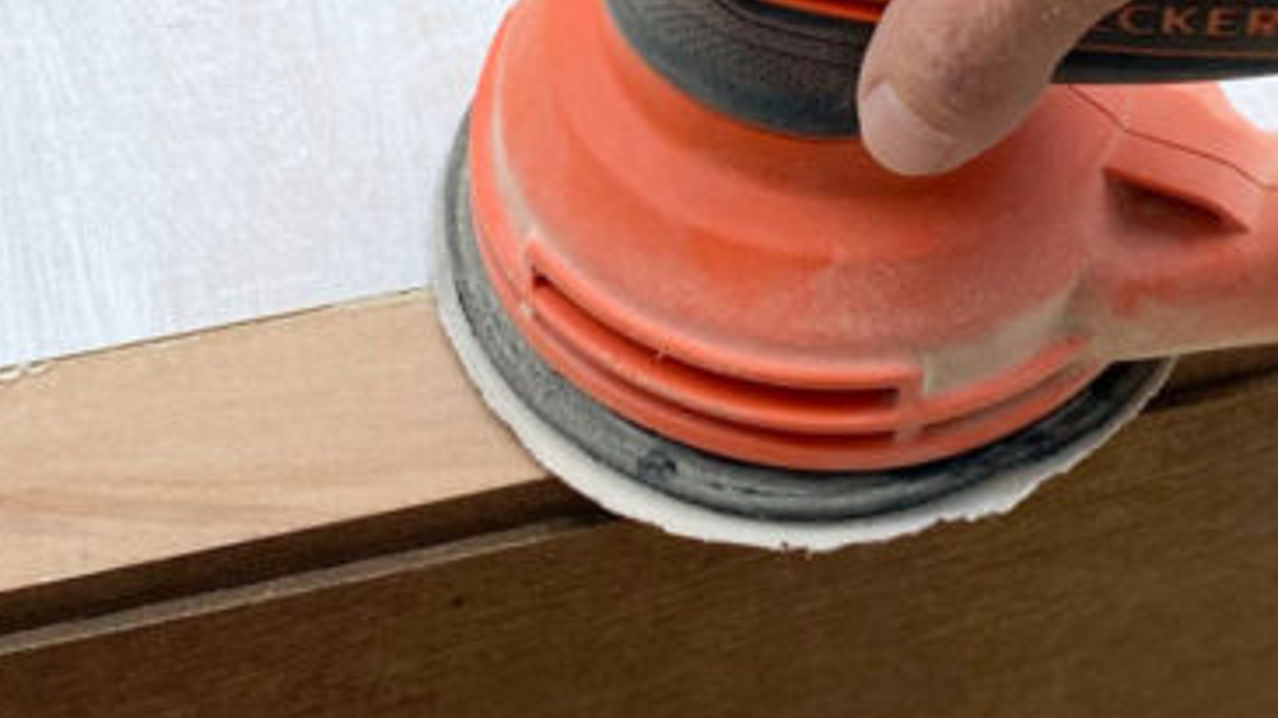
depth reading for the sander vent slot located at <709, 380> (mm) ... 678
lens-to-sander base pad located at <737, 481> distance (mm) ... 685
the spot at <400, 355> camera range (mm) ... 699
